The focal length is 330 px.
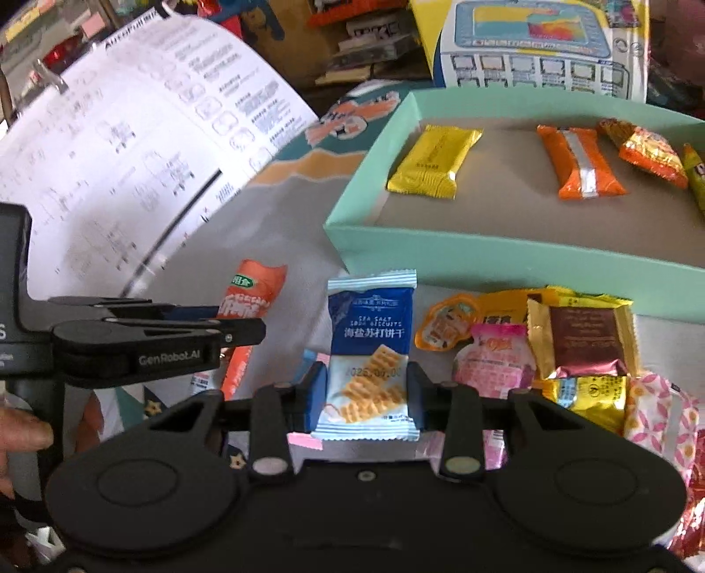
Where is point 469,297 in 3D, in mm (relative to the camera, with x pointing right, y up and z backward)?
(71, -5, -216)

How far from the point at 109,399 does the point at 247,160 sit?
0.404 metres

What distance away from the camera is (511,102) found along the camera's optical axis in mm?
301

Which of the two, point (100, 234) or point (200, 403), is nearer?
point (200, 403)

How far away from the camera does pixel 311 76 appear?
26.07 inches

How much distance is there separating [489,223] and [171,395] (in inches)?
12.91

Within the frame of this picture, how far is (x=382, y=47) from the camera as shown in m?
0.506

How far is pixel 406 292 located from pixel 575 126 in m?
0.310

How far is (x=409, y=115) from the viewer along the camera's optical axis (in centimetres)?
34.7

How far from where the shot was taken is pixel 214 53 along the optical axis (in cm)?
41.6

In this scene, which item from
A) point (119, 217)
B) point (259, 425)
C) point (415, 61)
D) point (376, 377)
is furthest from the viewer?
point (415, 61)

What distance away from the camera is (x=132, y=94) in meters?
0.347

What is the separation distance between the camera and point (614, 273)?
156 millimetres

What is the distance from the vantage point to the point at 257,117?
475mm

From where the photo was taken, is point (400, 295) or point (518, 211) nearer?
point (400, 295)

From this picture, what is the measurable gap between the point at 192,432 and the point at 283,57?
87.4cm

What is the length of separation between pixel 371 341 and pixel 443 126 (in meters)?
0.295

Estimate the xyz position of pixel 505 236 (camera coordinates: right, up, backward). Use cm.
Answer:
(11.3, 4.4, -24.7)

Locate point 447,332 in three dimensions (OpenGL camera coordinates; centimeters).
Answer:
(5.2, -2.7, -20.6)

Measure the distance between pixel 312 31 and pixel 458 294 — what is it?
709 millimetres

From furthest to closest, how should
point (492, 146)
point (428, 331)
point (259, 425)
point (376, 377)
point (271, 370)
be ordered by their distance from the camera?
point (492, 146) > point (271, 370) > point (428, 331) > point (376, 377) > point (259, 425)

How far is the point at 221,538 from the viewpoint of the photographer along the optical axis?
0.116 feet

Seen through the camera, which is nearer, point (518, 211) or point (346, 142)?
point (518, 211)
